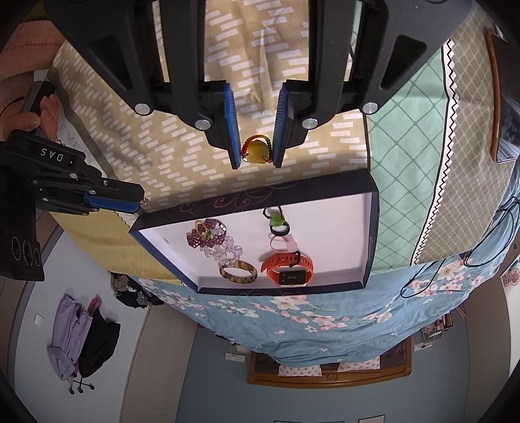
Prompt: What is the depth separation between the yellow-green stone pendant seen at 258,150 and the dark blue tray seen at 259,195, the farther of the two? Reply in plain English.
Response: Along the optical axis, the dark blue tray seen at 259,195 is offset behind the yellow-green stone pendant seen at 258,150 by 0.062 m.

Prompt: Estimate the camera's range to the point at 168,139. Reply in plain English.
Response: Measured from the camera, the point at 168,139 is 0.165 m away.

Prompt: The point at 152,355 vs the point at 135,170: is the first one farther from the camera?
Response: Yes

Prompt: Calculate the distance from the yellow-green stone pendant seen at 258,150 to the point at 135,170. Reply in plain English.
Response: The yellow-green stone pendant seen at 258,150 and the point at 135,170 are 0.161 m apart.

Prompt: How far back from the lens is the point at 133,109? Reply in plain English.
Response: In camera coordinates, the point at 133,109 has a depth of 0.062 m.

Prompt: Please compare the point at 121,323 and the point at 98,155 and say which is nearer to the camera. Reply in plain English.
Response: Comparing the point at 121,323 and the point at 98,155, the smaller distance from the camera belongs to the point at 98,155.

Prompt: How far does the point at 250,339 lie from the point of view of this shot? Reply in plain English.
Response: The point at 250,339 lies at roughly 1.256 m from the camera.

